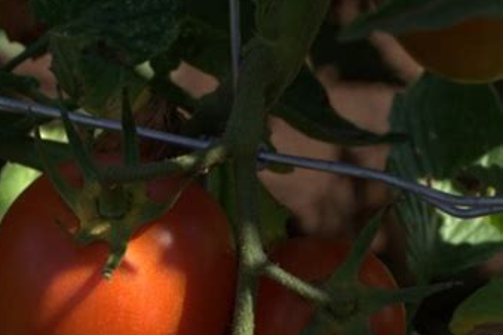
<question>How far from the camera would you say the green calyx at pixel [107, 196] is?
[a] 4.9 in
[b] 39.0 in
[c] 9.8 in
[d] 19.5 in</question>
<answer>d</answer>
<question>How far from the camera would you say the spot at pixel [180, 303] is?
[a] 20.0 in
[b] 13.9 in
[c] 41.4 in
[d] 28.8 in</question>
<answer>a</answer>
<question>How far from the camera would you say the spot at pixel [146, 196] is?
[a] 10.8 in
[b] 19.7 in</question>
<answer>b</answer>
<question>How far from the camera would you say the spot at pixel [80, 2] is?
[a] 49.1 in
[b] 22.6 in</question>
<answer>b</answer>
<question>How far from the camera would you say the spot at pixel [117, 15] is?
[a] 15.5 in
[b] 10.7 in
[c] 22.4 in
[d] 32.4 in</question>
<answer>c</answer>
